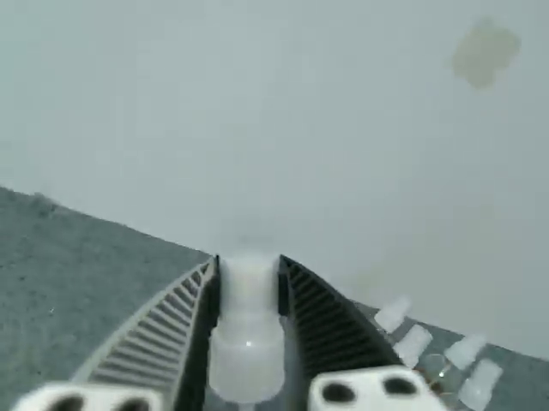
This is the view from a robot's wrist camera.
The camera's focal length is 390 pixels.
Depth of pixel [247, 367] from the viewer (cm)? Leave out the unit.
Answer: 14.0
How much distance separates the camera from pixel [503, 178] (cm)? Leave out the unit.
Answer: 54.1
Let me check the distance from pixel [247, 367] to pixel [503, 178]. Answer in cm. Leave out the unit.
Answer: 52.9
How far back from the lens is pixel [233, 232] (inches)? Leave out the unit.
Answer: 24.3
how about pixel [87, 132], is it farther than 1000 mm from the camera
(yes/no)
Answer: no
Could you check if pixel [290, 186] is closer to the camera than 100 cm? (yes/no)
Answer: yes
